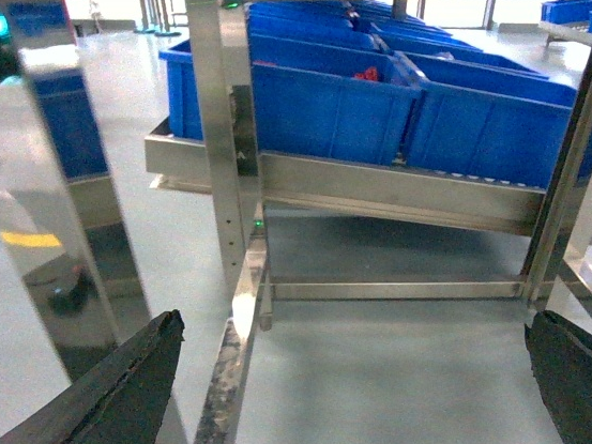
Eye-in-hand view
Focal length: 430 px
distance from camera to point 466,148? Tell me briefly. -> 0.850 meters from the camera.
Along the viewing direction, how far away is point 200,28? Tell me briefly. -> Estimated at 0.641 meters.
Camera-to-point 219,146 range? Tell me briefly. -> Somewhere near 0.738 meters.
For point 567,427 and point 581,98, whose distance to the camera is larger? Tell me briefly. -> Point 581,98.
